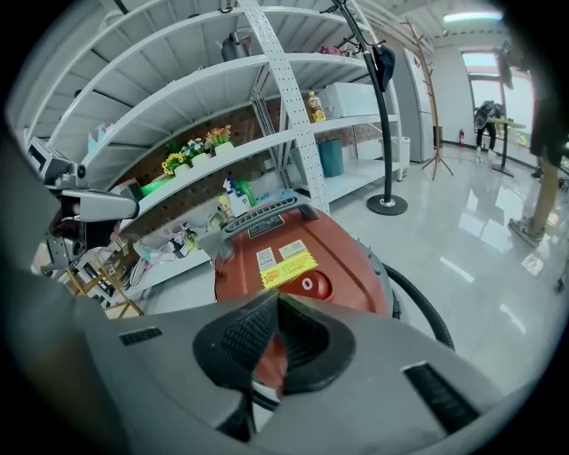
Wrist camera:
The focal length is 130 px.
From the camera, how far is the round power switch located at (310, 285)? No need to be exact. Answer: About 117 mm
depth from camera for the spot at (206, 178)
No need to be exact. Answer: About 1105 mm
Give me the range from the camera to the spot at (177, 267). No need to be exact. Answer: About 706 mm
